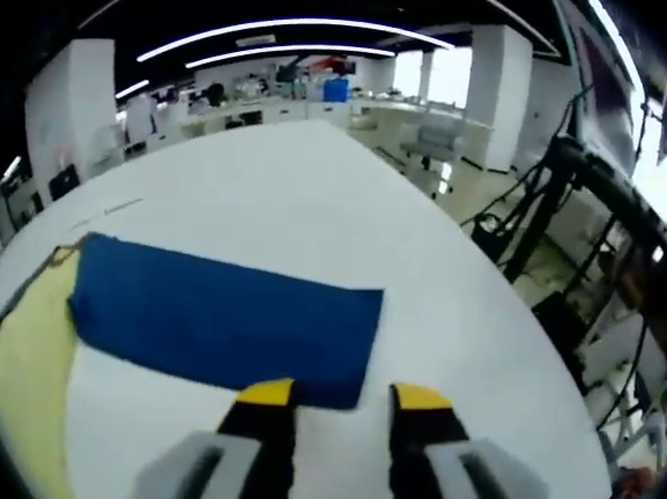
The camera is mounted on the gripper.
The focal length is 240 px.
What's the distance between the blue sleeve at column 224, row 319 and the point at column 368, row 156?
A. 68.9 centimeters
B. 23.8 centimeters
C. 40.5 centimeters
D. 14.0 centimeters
C.
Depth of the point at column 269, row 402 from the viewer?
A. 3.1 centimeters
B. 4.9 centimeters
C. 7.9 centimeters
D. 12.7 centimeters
C.
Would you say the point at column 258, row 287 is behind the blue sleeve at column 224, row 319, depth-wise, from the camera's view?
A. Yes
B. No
A.
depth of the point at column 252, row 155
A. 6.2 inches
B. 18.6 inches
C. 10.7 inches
B.
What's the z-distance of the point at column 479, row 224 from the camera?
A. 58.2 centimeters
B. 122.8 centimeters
B.
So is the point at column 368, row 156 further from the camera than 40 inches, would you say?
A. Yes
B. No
B.
